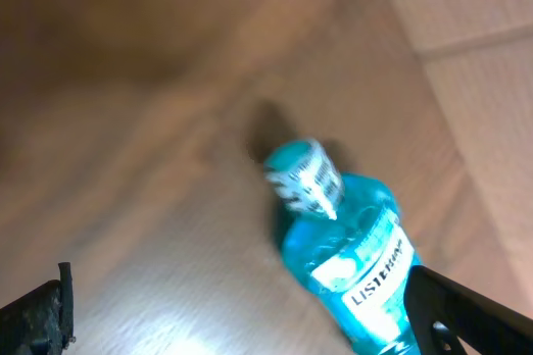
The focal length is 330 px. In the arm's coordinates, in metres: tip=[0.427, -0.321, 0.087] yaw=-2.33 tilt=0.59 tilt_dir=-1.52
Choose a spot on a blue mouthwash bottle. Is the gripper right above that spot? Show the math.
Blue mouthwash bottle: at (343, 260)
Going straight down, the gripper lands at: (157, 245)
Error right in the image ~ 0.098 m
Error up in the image ~ -0.010 m
Image right, in the arm's axes = (cos(yaw), sin(yaw)) = (cos(-2.33), sin(-2.33)) = (-0.688, -0.725)
Image up, in the arm's axes = (-sin(yaw), cos(yaw)) = (0.725, -0.688)
Move = error right * image right + error up * image up = 0.098 * (-0.688, -0.725) + (-0.010) * (0.725, -0.688) = (-0.075, -0.064) m
Target = tip + move = (0.427, -0.321) + (-0.075, -0.064) = (0.352, -0.385) m
Length of the move = sqrt((-0.075)**2 + (-0.064)**2) = 0.099 m
Lined up (within 0.02 m)? 0.099 >= 0.02, so no
